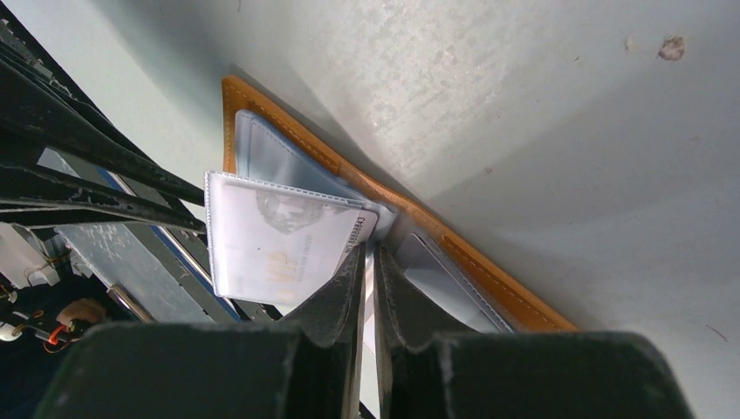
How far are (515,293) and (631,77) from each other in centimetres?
7.1

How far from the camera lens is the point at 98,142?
4.90 inches

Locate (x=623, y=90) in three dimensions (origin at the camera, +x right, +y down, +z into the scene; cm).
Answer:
(5.2, -2.5, 7.7)

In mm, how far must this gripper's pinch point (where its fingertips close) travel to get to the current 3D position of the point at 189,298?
285

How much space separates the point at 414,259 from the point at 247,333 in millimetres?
106

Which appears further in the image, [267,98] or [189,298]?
[189,298]

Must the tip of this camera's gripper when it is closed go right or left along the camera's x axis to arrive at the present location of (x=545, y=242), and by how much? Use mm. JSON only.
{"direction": "right", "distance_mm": 51}

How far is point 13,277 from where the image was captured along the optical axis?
777mm

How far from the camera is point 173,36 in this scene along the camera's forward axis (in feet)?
0.491

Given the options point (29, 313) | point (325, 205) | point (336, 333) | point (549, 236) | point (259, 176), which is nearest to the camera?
point (336, 333)

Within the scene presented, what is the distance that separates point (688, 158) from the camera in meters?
0.077

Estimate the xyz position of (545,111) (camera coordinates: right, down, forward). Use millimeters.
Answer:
(40, -23, 88)

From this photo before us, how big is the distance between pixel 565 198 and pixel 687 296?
39 millimetres

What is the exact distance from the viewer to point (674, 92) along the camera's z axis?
7.2 cm

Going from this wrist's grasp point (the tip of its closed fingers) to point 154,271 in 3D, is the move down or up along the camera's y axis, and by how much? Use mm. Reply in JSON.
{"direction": "down", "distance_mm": 46}

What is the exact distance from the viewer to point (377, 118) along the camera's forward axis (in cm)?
11.6

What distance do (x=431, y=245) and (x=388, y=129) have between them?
0.041 metres

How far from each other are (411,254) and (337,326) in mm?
65

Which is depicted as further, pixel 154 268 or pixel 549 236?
pixel 154 268

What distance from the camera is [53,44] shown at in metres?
0.218

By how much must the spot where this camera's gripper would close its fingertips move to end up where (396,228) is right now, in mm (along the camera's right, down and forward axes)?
(10, -10, -14)

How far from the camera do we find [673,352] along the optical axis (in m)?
0.105

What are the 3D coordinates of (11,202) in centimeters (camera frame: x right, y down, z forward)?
(-11.1, -0.2, 11.4)

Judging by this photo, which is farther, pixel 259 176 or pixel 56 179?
pixel 259 176

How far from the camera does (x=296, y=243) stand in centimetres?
14.3

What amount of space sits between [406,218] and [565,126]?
6.0 cm

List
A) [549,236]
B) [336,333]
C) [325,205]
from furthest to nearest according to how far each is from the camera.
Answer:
[325,205] > [549,236] > [336,333]
